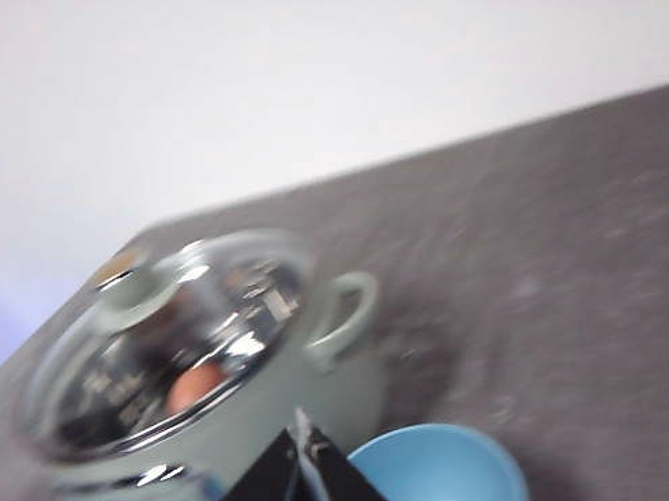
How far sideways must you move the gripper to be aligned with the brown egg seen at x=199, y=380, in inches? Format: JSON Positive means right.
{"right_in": -3.0}
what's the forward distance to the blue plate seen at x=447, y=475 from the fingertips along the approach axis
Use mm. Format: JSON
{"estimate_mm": 191}
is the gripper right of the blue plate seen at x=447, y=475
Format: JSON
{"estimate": false}
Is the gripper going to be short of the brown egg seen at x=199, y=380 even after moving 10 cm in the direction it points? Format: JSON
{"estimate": true}
